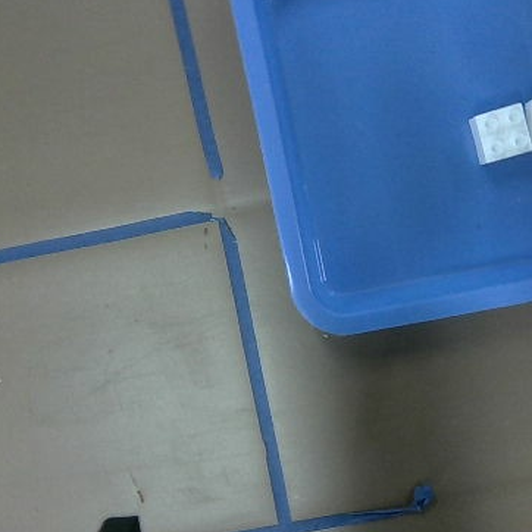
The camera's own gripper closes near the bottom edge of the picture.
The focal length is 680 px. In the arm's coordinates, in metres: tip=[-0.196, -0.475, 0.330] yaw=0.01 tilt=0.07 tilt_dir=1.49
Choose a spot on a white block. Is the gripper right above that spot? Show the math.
White block: pixel (500, 131)
Where the gripper would land: (319, 338)
Offset right in the image ≈ 0.121 m
Offset up in the image ≈ 0.140 m
Image right, in the arm's axes = (cos(yaw), sin(yaw)) = (cos(0.01), sin(0.01)) = (1.000, 0.010)
Image up, in the arm's axes = (-sin(yaw), cos(yaw)) = (-0.010, 1.000)
Move = offset right * image right + offset up * image up = 0.121 * (1.000, 0.010) + 0.140 * (-0.010, 1.000) = (0.120, 0.141) m
New position = tip + move = (-0.196, -0.475) + (0.120, 0.141) = (-0.076, -0.334) m
Distance to move = sqrt(0.120^2 + 0.141^2) = 0.185 m
Lined up (within 0.02 m)? 0.185 >= 0.02, so no
